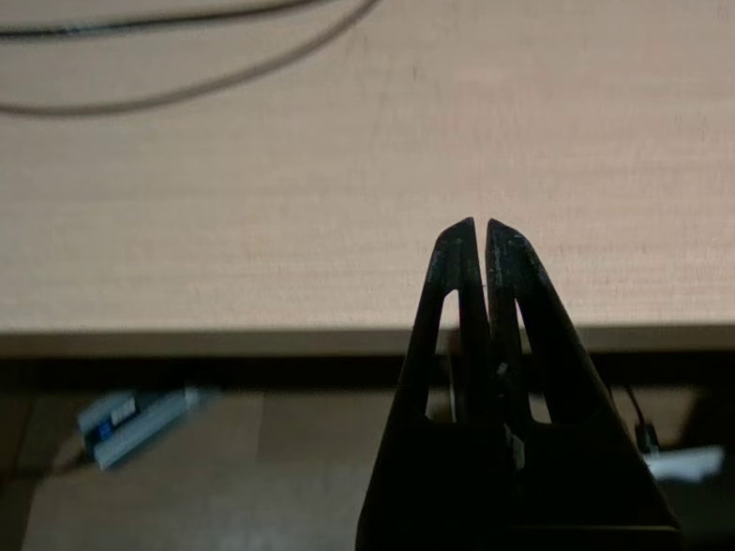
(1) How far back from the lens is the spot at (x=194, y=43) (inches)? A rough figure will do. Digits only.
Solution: 13
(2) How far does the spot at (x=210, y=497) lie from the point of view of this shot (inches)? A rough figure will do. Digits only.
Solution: 36
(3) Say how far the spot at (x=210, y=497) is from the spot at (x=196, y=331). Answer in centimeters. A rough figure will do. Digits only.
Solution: 73
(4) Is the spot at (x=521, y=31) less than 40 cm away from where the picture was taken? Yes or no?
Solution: Yes.
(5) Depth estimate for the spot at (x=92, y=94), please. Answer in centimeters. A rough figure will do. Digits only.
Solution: 33
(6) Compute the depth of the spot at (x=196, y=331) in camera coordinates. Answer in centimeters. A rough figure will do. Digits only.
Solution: 28
